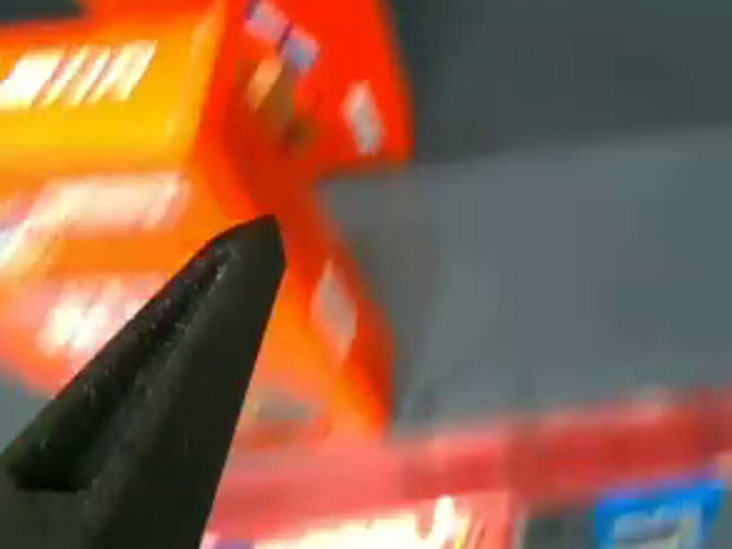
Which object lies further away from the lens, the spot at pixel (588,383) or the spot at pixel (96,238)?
spot at pixel (588,383)
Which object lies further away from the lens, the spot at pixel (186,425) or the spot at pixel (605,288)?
spot at pixel (605,288)
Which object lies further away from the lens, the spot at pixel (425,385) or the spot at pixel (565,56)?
spot at pixel (565,56)
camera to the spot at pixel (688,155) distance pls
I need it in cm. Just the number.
35.9
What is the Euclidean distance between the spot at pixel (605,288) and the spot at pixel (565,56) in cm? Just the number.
14.2
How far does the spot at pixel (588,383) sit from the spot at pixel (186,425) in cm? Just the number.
23.5
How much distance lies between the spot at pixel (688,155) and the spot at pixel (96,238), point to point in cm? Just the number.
26.5
